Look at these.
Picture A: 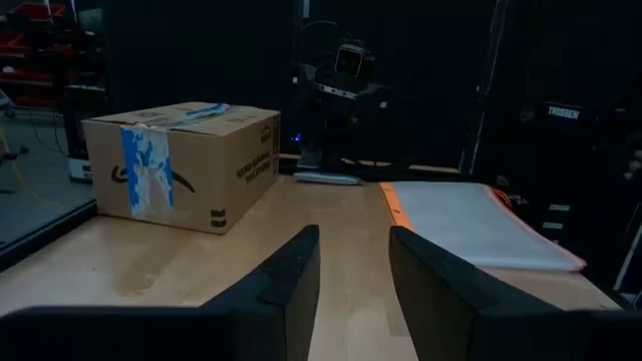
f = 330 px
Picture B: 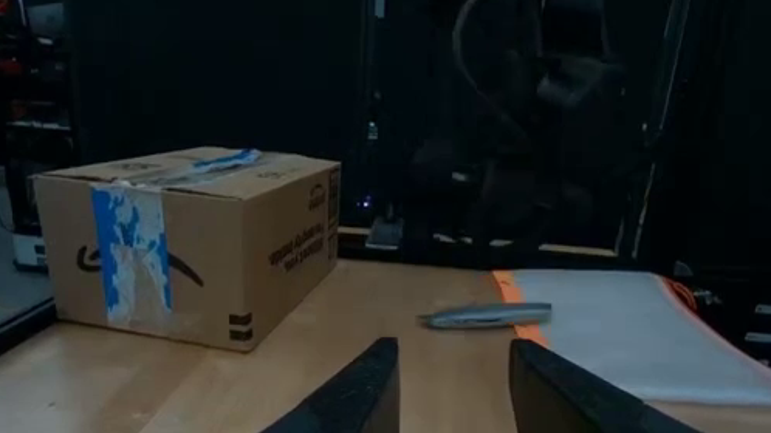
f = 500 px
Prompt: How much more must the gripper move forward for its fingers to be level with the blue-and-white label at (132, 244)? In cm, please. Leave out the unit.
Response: 33.5

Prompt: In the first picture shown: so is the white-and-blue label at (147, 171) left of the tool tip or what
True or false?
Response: true

